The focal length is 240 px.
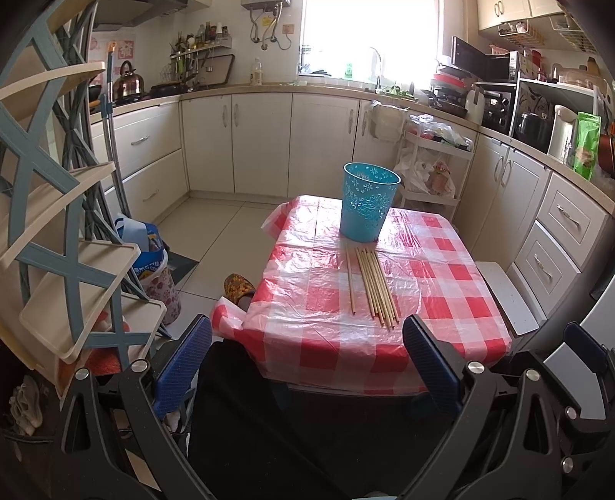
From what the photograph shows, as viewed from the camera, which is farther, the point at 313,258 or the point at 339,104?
the point at 339,104

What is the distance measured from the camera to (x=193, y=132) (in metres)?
1.276

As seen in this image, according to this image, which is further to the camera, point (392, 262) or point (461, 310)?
point (392, 262)

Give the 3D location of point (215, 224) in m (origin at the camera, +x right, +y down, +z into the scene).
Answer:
(-0.542, -0.151, 1.336)

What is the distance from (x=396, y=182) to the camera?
0.504m

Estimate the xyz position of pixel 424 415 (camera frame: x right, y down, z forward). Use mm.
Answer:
(378, 529, 548)

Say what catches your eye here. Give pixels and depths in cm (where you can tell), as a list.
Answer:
- red-and-white checked table (442, 292): 42.3 cm
- blue perforated holder (367, 201): 47.7 cm
- tiered shelf rack (58, 215)

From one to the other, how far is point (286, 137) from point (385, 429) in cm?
143.9

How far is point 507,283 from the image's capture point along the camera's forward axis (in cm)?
68.5

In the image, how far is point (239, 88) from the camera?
108.9 centimetres

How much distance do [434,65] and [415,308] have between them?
6.258ft

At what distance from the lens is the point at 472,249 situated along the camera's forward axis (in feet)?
3.607

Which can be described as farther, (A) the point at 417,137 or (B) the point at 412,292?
(A) the point at 417,137

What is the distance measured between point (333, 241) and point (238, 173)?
112.6 centimetres

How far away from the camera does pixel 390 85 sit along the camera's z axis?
1391mm

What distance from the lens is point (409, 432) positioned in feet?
1.710

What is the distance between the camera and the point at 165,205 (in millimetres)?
1312

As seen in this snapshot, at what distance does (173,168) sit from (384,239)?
1.377 meters
